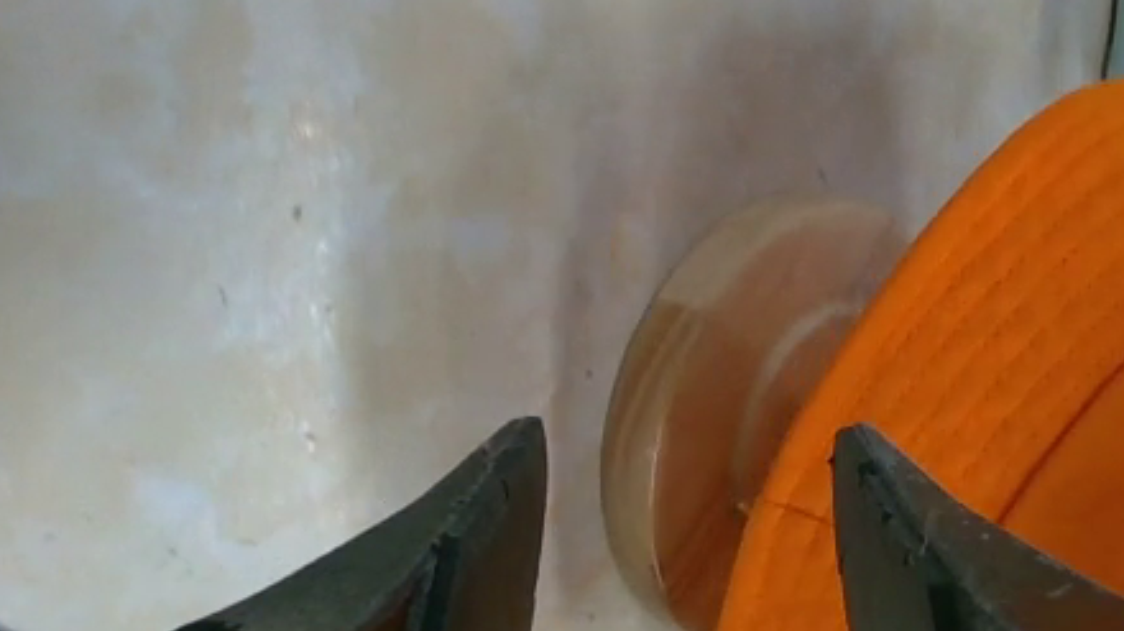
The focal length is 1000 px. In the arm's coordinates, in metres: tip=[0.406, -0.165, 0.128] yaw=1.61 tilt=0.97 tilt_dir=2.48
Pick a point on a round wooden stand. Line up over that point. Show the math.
Round wooden stand: pixel (724, 410)
Going straight down, the gripper lands at: (366, 342)
Offset right in the picture ≈ 0.101 m
Offset up in the picture ≈ -0.033 m
Picture right, in the arm's axes = (cos(yaw), sin(yaw)) = (cos(1.61), sin(1.61)) = (-0.039, 0.999)
Picture up, in the arm's axes = (-sin(yaw), cos(yaw)) = (-0.999, -0.039)
Move = offset right * picture right + offset up * picture up = 0.101 * (-0.039, 0.999) + (-0.033) * (-0.999, -0.039) = (0.029, 0.102) m
Goal = tip + move = (0.406, -0.165) + (0.029, 0.102) = (0.435, -0.063) m
Distance to move = sqrt(0.029^2 + 0.102^2) = 0.106 m
Lined up before the move (within 0.02 m)? 0.106 >= 0.02, so no
